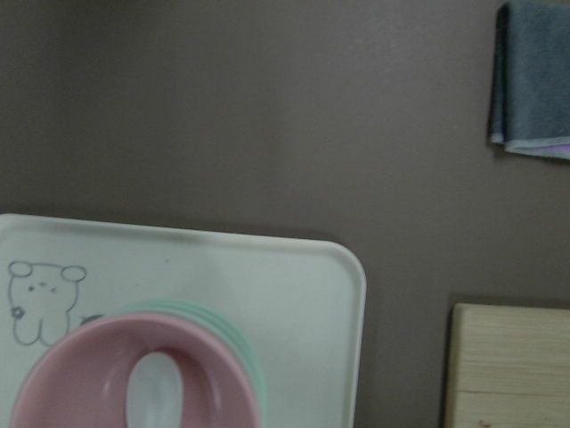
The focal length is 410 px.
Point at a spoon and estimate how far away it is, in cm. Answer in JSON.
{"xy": [155, 392], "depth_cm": 27.9}
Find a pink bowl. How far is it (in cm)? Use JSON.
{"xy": [74, 388], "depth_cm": 24.0}
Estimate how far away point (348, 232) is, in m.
0.33
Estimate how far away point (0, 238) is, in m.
0.31
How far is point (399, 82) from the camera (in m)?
0.34
